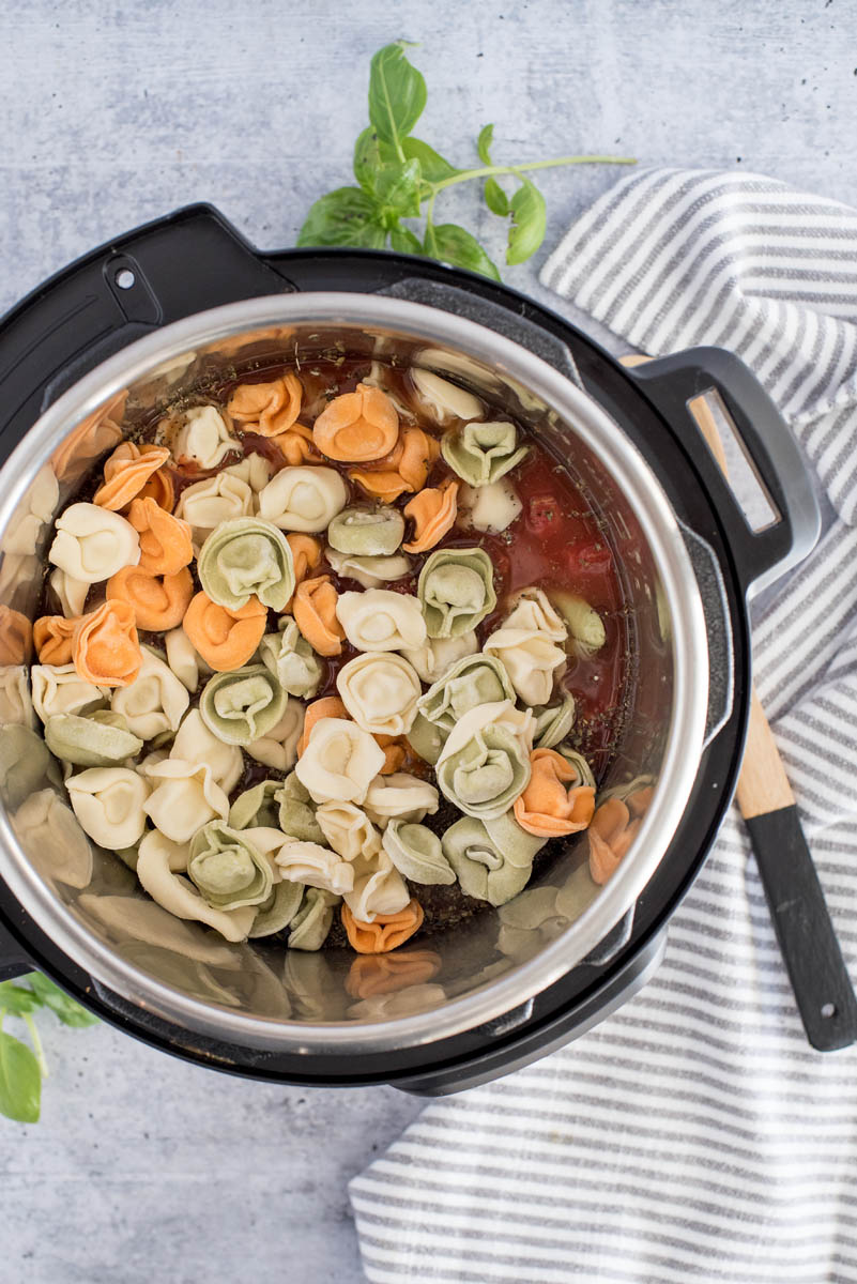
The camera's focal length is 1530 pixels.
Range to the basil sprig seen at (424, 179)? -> Estimated at 52.6 centimetres.
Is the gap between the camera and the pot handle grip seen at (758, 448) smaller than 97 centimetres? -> Yep.
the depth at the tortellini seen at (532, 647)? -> Approximately 51.3 centimetres.
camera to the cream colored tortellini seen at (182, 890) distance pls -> About 50.0 centimetres from the camera.
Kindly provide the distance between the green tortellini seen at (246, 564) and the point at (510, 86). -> I get 20.4 centimetres.
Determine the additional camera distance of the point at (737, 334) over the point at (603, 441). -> Looks like 9.2 centimetres.
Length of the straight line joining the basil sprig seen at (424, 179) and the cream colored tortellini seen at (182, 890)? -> About 25.5 centimetres apart.
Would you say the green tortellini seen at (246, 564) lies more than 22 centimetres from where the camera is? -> Yep.
